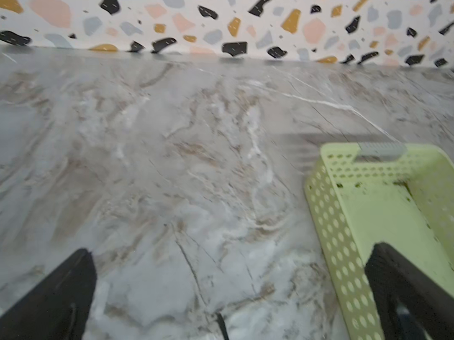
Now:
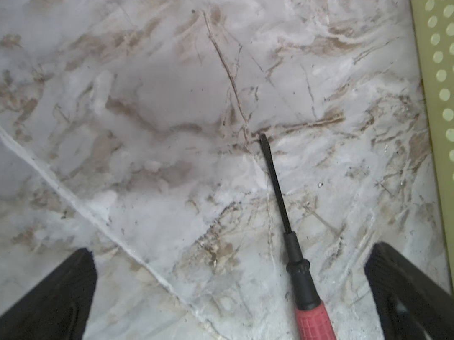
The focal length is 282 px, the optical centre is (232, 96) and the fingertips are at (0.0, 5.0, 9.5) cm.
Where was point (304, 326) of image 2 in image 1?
out of view
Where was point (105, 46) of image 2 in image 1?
[104, 262]
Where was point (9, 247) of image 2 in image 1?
out of view
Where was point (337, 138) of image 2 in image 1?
[272, 306]
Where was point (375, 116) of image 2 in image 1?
[296, 283]
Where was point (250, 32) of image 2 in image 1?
[204, 233]
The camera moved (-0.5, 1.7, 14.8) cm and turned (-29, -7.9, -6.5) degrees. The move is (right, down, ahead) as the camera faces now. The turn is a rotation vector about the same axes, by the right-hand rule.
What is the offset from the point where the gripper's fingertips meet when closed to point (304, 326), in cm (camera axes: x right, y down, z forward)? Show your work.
In image 1: out of view, so can't triangulate
Depth ~ 17.3 cm
Right of the camera ~ 4.5 cm
Down from the camera ~ 13.3 cm
From the fingertips = (right, down, depth) - fingertips = (4.5, 13.3, 17.3) - (0.0, 5.0, 9.5) = (4.5, 8.3, 7.8) cm
Would the fingertips close on that exact spot? no
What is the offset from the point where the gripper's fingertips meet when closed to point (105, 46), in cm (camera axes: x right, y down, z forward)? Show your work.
In image 1: (104, 262)
Lens distortion: small
Without the rotation = (104, 262) rotated by (29, 7.9, 6.5) degrees = (154, 89)
Parallax in x = 154 - 105 = 49 px
Pixels from centre = 154 - 232 = -78 px
Depth = (focal length * move right - pixels from centre * move ahead) / parallax = (282 * (-0.5) - (-78) * 14.8) / 49 = (-141 - (-1154.4)) / 49 = 1013.4 / 49 = 20.7 cm
Right of the camera ~ -9.3 cm
Down from the camera ~ -3.5 cm
From the fingertips = (right, down, depth) - fingertips = (-9.3, -3.5, 20.7) - (0.0, 5.0, 9.5) = (-9.3, -8.5, 11.2) cm
Would the fingertips close on that exact spot? no
